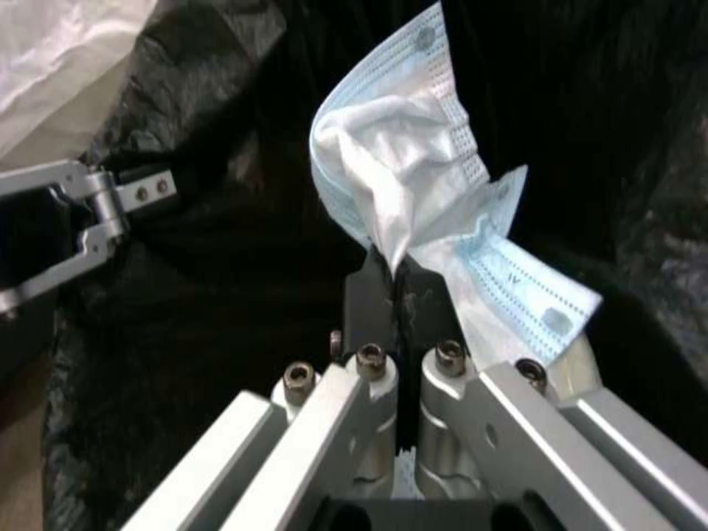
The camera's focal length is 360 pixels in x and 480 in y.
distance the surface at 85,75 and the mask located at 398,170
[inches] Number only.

14.3

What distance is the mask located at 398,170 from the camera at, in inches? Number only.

5.4

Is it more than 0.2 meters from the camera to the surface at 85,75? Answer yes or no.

yes

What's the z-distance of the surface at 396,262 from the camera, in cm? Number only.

12.2

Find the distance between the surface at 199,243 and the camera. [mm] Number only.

215

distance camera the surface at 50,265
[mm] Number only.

152

